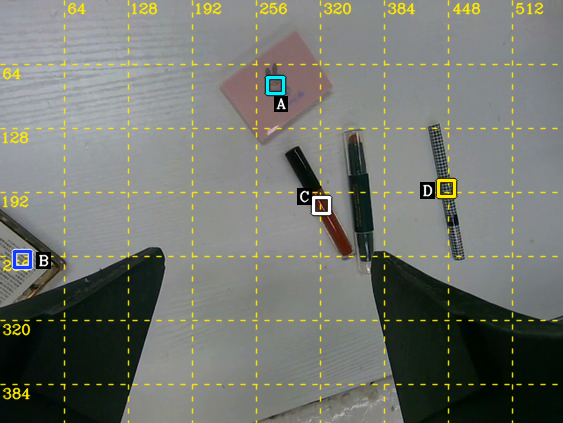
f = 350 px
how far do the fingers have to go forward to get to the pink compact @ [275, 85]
roughly 160 mm
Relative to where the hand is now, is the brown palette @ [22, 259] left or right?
left
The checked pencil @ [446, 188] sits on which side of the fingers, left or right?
right
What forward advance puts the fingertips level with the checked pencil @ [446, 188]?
roughly 136 mm
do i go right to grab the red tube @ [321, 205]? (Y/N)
Y
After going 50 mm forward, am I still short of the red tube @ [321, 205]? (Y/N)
Y
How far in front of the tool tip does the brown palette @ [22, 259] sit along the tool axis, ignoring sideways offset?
roughly 41 mm
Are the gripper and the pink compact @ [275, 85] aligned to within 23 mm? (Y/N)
Y
